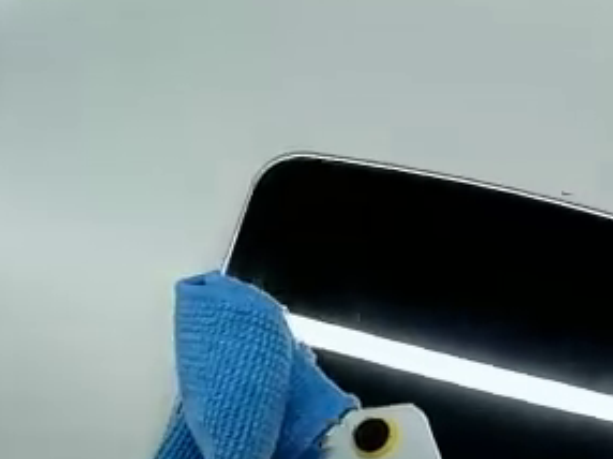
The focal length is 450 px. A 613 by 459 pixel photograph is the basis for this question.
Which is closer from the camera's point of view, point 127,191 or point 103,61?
point 127,191

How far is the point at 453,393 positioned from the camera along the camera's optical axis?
12.7 cm

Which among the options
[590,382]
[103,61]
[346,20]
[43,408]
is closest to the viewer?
[590,382]

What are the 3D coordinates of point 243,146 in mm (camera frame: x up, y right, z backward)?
(34, -25, -182)

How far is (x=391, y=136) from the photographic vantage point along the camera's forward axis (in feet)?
0.566

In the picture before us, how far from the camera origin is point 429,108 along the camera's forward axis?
176 mm

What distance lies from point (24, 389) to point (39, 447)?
26 millimetres

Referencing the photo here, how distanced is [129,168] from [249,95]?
6.3 cm

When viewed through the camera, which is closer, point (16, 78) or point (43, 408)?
point (43, 408)

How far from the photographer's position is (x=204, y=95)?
19.8 cm

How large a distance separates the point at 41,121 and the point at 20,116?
2.4cm

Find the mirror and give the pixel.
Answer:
(506, 393)

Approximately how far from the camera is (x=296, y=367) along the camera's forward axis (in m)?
0.105

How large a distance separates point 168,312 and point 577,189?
6.40 inches

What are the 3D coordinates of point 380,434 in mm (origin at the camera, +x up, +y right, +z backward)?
(-53, 21, -109)

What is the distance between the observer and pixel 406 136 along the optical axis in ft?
0.563

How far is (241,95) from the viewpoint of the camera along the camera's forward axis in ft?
0.639

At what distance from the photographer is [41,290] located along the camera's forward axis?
0.169 metres
